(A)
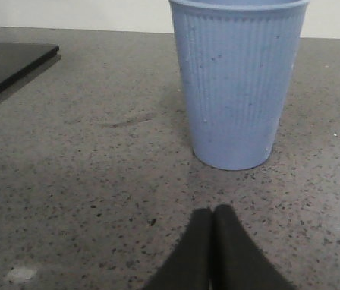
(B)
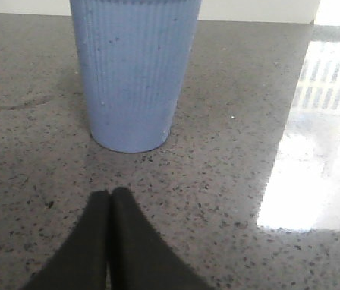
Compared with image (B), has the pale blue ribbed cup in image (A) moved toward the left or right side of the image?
right
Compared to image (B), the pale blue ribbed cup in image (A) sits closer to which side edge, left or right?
right
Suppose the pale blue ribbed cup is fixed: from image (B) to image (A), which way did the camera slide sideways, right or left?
left
